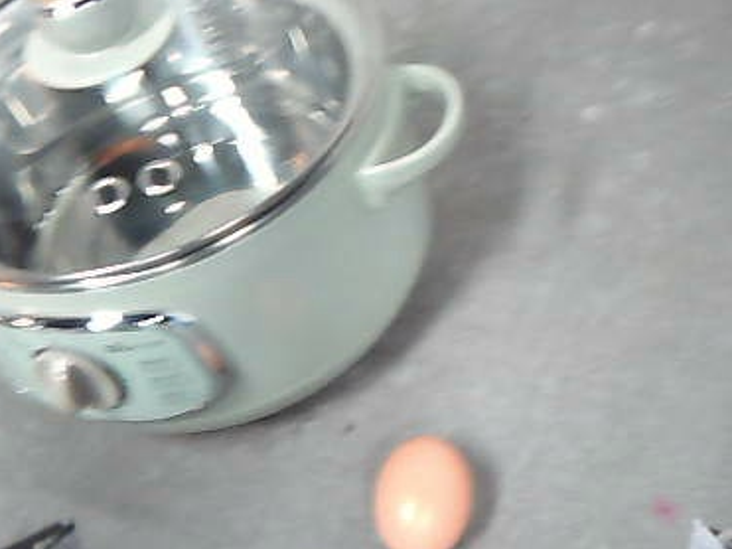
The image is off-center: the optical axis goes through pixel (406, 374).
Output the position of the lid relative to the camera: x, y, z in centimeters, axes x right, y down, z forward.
(-15.6, -14.2, 49.7)
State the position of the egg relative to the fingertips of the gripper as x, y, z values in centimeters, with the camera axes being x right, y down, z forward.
(0.7, 2.7, 25.4)
